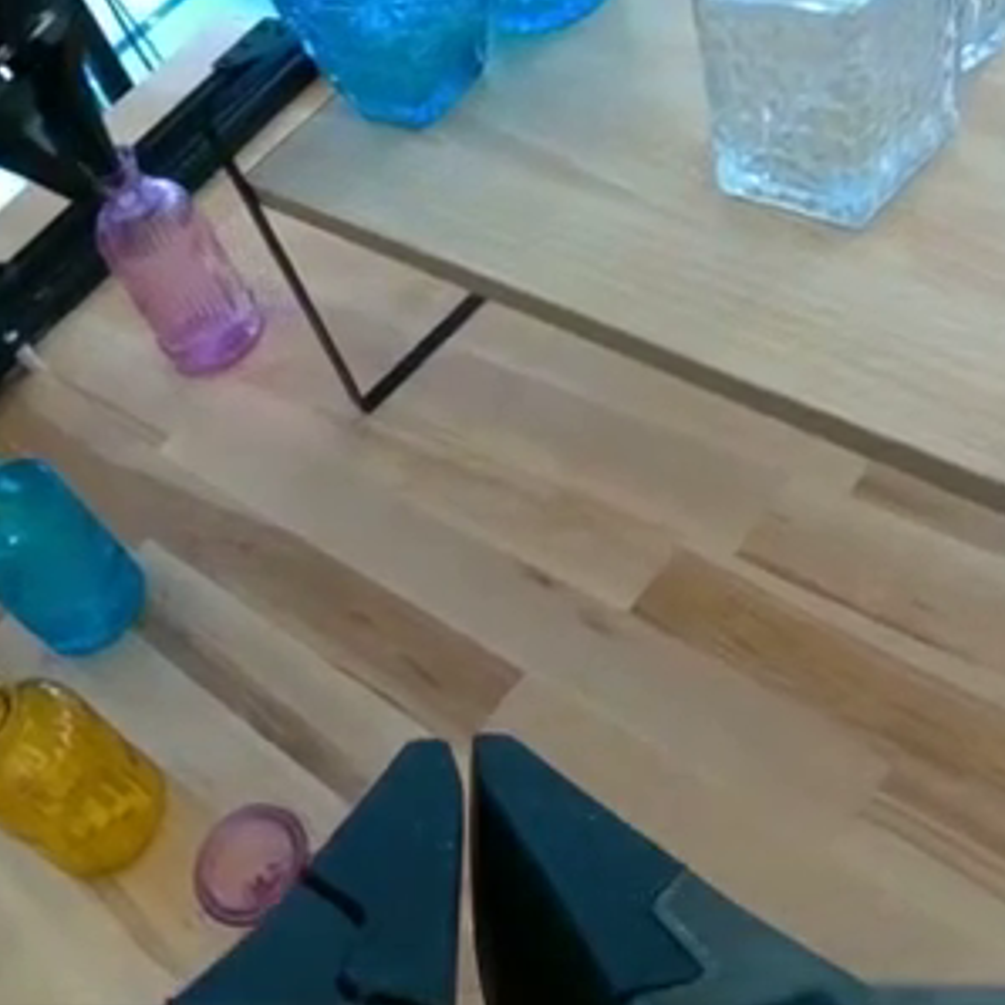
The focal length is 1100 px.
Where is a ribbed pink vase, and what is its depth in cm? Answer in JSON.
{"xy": [156, 241], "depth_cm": 57.2}
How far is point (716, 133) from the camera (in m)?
0.339
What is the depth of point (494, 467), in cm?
52.4
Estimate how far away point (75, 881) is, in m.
0.480
